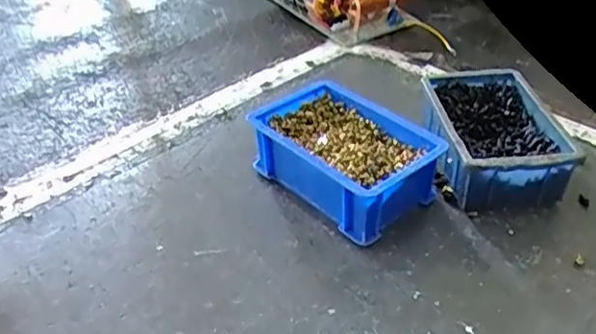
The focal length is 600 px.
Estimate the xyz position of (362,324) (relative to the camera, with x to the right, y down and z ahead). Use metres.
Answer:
(0.043, 0.106, 0.398)

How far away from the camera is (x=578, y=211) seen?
1.627ft

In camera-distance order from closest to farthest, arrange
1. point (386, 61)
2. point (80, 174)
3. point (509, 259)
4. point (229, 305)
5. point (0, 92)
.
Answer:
point (229, 305)
point (509, 259)
point (80, 174)
point (0, 92)
point (386, 61)

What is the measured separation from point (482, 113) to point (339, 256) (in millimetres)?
212

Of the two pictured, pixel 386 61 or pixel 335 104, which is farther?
pixel 386 61

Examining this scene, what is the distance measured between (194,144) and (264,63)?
202 mm

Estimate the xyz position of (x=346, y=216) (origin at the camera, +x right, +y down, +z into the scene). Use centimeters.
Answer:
(3.7, 3.8, 45.5)

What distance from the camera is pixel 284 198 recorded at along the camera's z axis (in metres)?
0.508

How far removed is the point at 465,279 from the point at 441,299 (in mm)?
28

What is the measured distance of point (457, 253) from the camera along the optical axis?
17.90 inches

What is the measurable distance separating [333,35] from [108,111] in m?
0.327

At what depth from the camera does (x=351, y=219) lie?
1.496 ft

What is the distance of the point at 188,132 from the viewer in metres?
0.586

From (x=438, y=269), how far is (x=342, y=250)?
72 mm

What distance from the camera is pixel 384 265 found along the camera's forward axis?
1.456ft

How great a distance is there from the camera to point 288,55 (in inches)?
29.79

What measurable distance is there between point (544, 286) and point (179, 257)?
0.268 m

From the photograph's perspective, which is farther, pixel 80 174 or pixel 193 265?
pixel 80 174

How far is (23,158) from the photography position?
0.530 m

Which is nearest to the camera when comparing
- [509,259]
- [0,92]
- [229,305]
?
[229,305]

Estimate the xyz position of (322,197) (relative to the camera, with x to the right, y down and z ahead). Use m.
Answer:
(0.020, 0.025, 0.484)

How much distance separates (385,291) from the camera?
16.69 inches

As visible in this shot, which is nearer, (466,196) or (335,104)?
(466,196)
